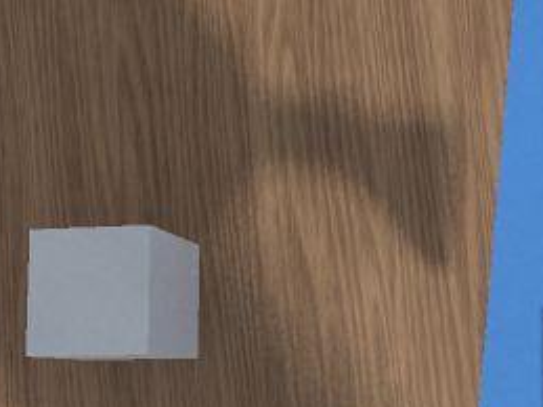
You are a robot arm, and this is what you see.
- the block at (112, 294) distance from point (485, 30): 6.4 inches
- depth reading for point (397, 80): 12.4 inches
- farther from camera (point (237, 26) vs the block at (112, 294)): point (237, 26)
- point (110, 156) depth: 13.5 inches
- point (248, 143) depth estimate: 12.9 inches
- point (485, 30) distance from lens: 12.2 inches
